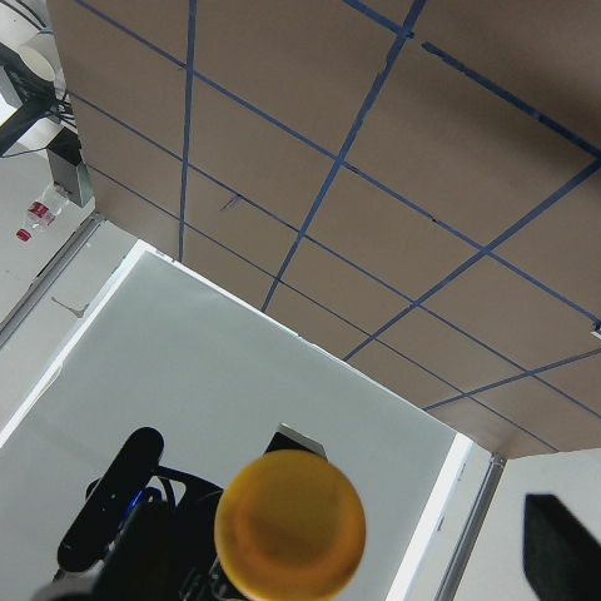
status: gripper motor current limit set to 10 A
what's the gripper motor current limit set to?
it's set to 10 A.

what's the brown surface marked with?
a grid of blue lines

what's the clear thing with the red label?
a plastic bottle

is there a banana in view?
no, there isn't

